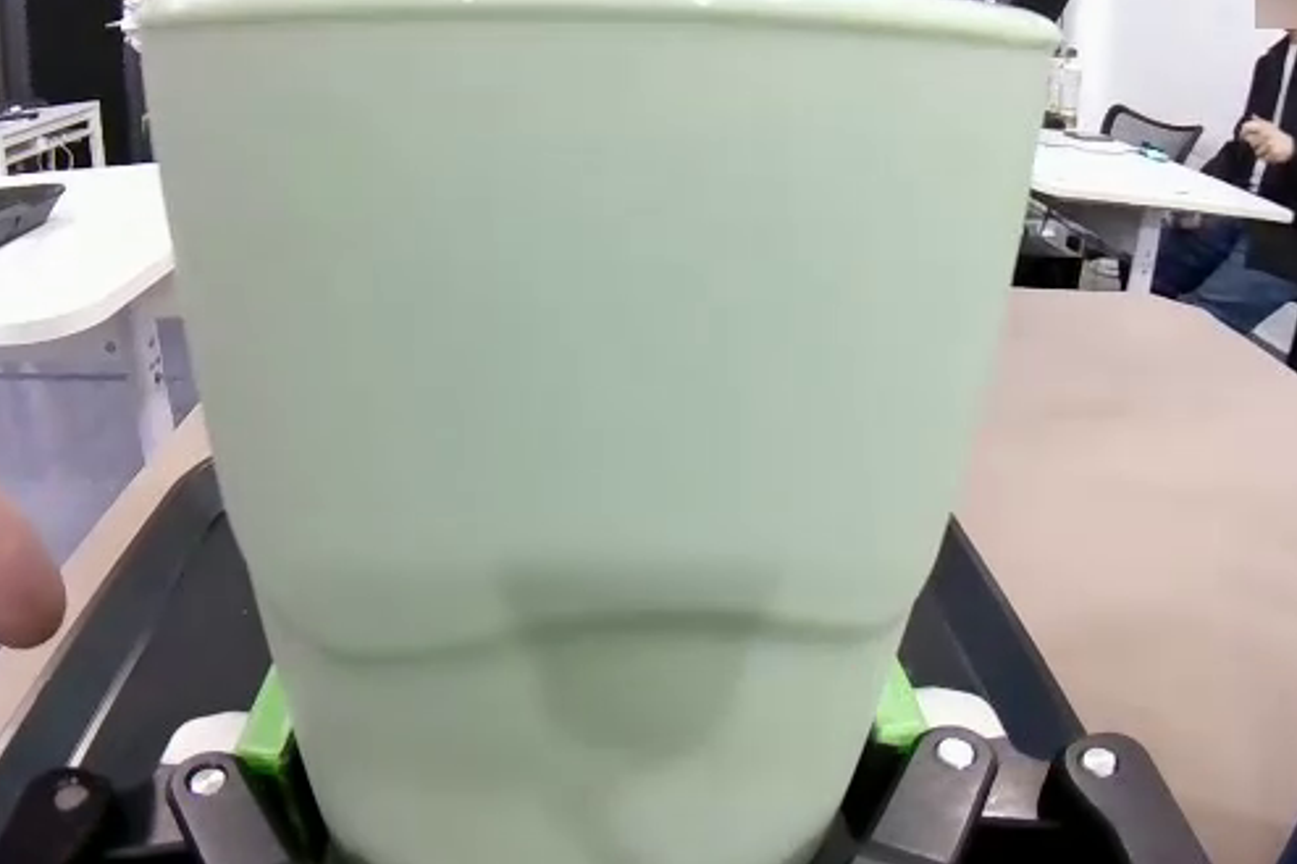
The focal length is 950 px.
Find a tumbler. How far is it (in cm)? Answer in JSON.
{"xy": [584, 371], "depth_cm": 6.7}
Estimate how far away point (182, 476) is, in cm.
32.3
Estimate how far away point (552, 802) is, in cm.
8.7
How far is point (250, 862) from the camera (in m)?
0.082
